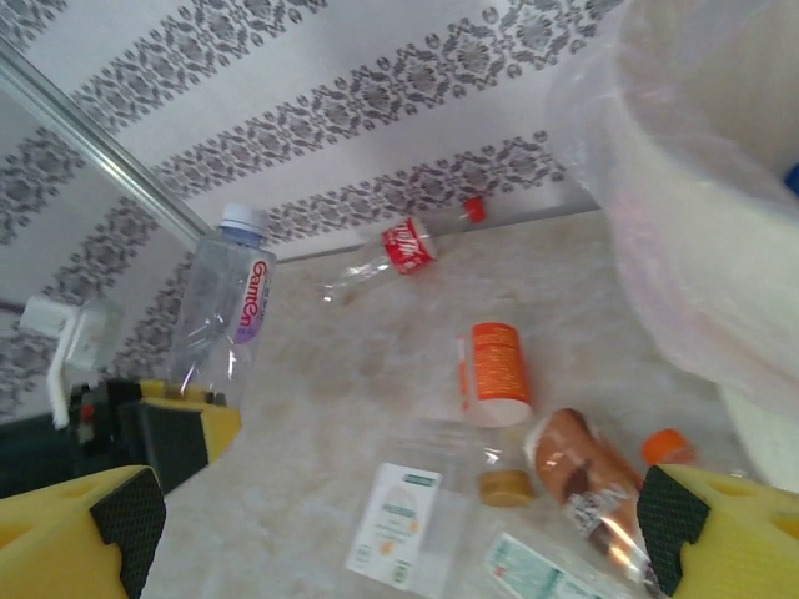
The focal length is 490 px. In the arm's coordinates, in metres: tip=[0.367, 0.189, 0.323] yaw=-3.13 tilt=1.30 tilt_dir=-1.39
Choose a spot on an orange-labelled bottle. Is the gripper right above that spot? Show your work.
Orange-labelled bottle: pixel (496, 372)
Spot straight below the gripper: below the image
Gap right in the image ~ -0.055 m
Gap up in the image ~ 0.214 m
Image right, in the arm's axes = (cos(yaw), sin(yaw)) = (cos(-3.13), sin(-3.13)) = (-1.000, -0.012)
Image up, in the arm's axes = (-sin(yaw), cos(yaw)) = (0.012, -1.000)
Move = gap right * image right + gap up * image up = -0.055 * (-1.000, -0.012) + 0.214 * (0.012, -1.000) = (0.058, -0.213) m
Goal = tip + move = (0.367, 0.189) + (0.058, -0.213) = (0.425, -0.024) m
Length of the move = sqrt(0.058**2 + (-0.213)**2) = 0.221 m
Lined up (within 0.02 m)? 0.221 >= 0.02, so no
